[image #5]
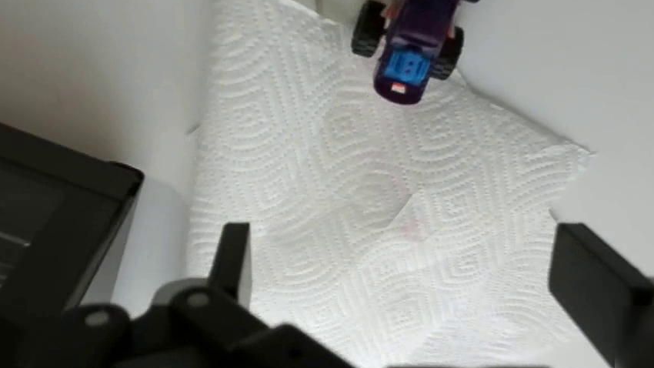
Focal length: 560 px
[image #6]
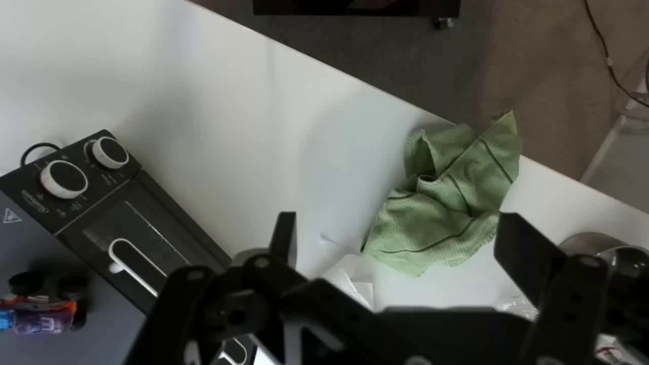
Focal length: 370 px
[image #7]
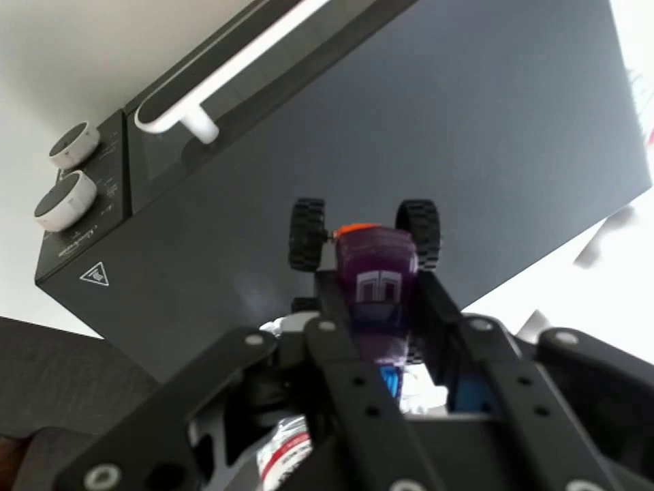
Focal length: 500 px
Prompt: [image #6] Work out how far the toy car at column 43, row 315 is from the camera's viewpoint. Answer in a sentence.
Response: The depth of the toy car at column 43, row 315 is 354 millimeters.

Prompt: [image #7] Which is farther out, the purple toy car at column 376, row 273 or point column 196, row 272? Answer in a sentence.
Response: Between the purple toy car at column 376, row 273 and point column 196, row 272, the more distant from the lens is point column 196, row 272.

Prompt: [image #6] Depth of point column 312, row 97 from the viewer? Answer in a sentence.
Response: Looking through the camera, point column 312, row 97 is about 552 millimeters away.

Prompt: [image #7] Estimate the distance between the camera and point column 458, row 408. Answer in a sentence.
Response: The distance from the camera to point column 458, row 408 comes out to 127 millimeters.

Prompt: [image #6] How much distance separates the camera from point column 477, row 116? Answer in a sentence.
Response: The distance between the lens and point column 477, row 116 is 1380 millimeters.

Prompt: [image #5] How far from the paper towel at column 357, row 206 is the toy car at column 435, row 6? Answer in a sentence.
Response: Taking depth into account, the toy car at column 435, row 6 and the paper towel at column 357, row 206 are 132 millimeters apart.

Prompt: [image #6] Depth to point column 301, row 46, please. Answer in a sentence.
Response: Point column 301, row 46 has a depth from the camera of 1269 millimeters.

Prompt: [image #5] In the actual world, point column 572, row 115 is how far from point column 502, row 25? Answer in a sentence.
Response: The distance from point column 572, row 115 to point column 502, row 25 is 72 millimeters.

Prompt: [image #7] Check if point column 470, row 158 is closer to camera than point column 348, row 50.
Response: nope

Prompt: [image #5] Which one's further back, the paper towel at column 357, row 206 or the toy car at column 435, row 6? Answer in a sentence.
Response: Between the paper towel at column 357, row 206 and the toy car at column 435, row 6, the object deeper in the scene is the paper towel.

